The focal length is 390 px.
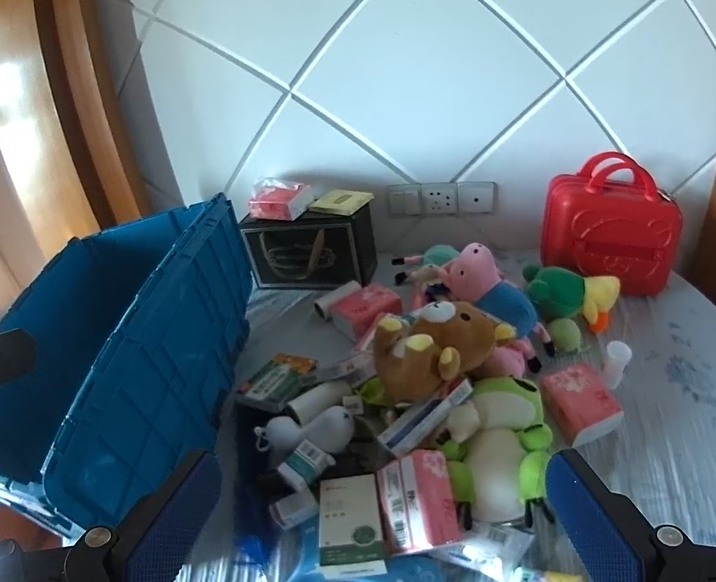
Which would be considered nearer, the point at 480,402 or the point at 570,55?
the point at 480,402

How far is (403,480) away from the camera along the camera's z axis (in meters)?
0.409

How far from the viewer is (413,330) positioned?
523 mm

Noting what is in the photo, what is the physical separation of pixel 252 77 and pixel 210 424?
2.352 ft

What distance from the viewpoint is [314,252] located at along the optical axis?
2.726ft

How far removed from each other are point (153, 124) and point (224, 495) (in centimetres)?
87.2

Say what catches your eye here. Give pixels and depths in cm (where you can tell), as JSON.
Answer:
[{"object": "white box", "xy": [349, 524], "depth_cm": 40.8}, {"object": "pink packet", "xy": [421, 504], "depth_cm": 37.3}, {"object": "pink pig toy", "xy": [485, 277], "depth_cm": 62.7}, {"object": "counter", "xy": [712, 476]}, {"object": "red case", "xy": [613, 229], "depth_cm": 63.8}, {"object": "green frog plush", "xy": [504, 431], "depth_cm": 45.1}]

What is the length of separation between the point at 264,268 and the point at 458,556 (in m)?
0.714

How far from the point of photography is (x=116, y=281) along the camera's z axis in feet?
2.507

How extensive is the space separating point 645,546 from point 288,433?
20.13 inches

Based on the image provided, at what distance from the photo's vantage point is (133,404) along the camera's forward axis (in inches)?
13.95

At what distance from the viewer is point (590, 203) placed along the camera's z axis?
0.633m

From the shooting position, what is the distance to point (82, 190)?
79.4 centimetres

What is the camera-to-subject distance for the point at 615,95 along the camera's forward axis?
2.162 ft

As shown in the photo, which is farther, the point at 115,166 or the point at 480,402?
the point at 115,166

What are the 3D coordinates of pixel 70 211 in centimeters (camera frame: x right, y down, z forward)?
(-77.3, -23.8, 83.5)

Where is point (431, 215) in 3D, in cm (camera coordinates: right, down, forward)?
(17.3, -18.1, 91.7)

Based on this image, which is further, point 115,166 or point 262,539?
point 115,166
